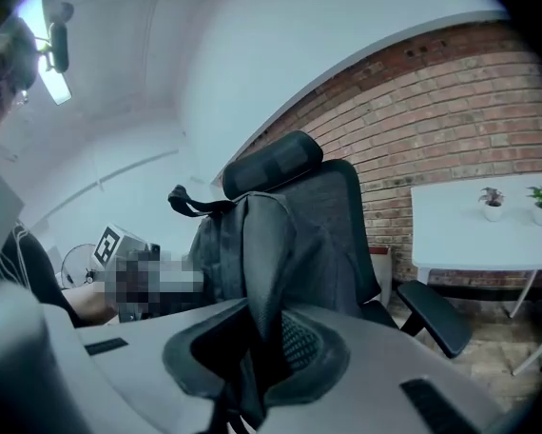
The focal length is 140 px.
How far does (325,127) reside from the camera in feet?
2.471

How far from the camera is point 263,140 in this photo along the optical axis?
1103 millimetres

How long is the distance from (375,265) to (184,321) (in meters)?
1.052

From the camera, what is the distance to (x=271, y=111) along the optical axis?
2.717ft

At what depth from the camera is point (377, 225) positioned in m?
0.784

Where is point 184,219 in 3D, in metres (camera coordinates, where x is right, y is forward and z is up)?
(-1.151, 1.736, -0.026)

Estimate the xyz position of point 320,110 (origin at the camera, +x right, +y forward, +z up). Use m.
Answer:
(0.298, 0.719, 0.622)

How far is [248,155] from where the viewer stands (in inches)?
20.35

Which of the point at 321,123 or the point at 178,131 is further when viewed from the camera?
the point at 178,131

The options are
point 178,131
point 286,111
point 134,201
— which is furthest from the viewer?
point 178,131

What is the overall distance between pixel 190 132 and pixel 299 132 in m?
1.943

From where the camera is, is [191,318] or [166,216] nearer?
[191,318]

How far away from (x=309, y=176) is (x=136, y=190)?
2.038m

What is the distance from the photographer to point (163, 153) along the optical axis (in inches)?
63.35

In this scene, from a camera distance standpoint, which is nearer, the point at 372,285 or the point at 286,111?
the point at 372,285

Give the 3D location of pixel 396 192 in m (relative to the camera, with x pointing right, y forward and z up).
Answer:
(0.672, 0.636, 0.134)

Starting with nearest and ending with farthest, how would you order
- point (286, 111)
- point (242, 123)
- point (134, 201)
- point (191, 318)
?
point (191, 318) → point (286, 111) → point (242, 123) → point (134, 201)

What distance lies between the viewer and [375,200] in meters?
0.743

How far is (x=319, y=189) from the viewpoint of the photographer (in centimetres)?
45.8

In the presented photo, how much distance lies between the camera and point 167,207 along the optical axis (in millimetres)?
1610

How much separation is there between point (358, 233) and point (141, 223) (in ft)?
6.891

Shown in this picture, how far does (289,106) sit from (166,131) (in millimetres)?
1927

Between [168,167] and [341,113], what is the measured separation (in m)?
2.052
